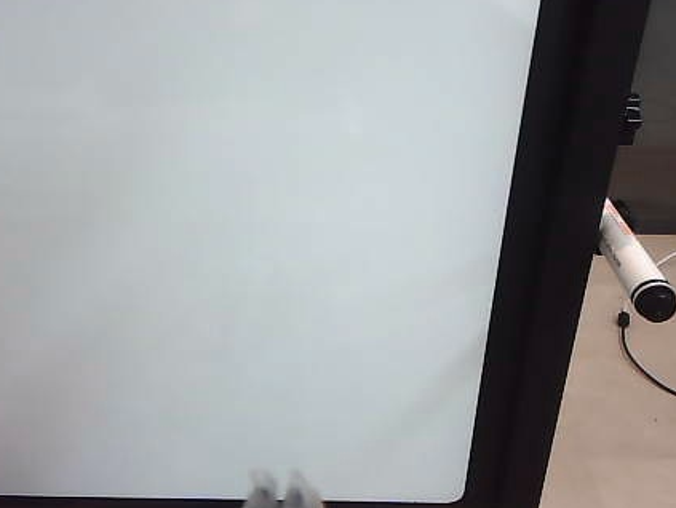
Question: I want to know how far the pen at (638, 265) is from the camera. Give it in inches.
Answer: 11.2

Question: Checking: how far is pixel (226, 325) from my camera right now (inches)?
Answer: 13.7

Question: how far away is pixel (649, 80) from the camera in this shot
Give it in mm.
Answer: 1918

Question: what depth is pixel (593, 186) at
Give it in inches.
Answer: 11.6

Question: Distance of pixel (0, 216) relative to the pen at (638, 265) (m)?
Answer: 0.268

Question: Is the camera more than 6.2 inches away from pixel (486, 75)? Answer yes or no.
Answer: Yes.

